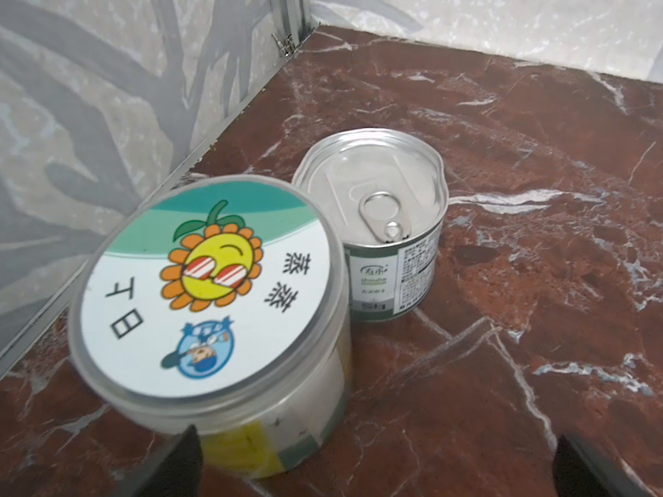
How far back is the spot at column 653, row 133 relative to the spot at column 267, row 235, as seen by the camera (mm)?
Roughly 141 millimeters

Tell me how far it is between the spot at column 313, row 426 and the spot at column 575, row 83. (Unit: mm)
Roughly 351 millimeters

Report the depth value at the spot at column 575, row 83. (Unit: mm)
Roughly 321 millimeters

